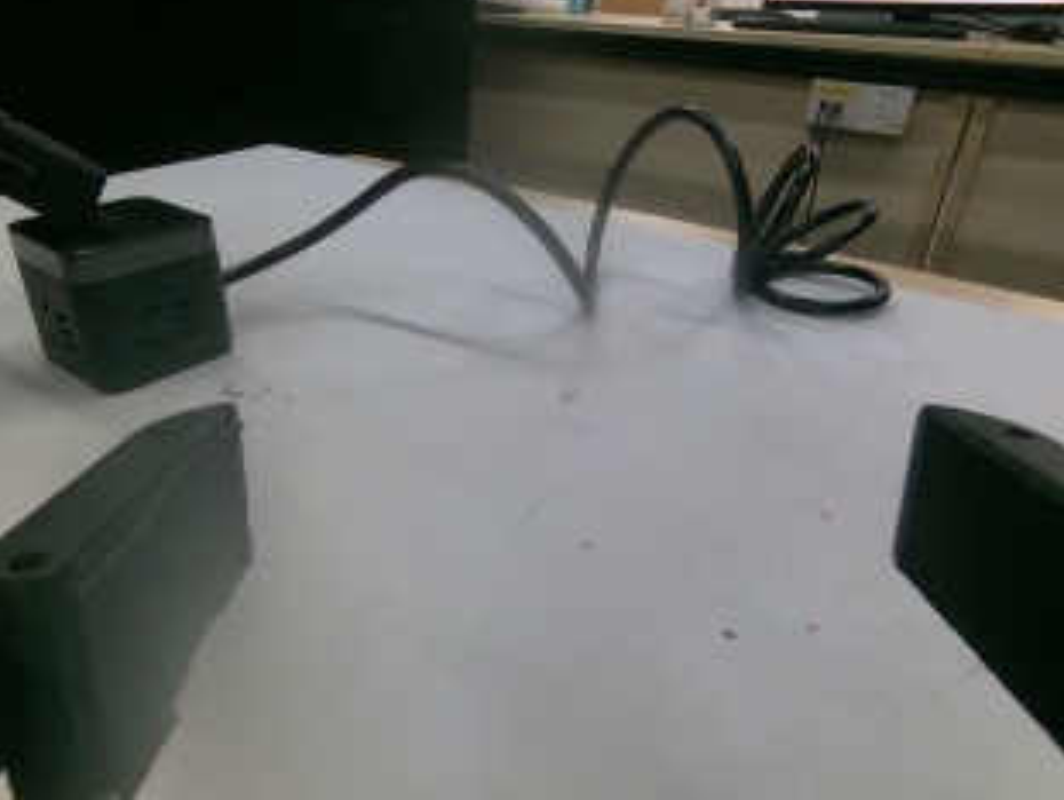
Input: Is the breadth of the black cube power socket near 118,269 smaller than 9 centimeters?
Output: Yes
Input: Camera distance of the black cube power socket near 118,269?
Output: I'd say 10.5 inches.
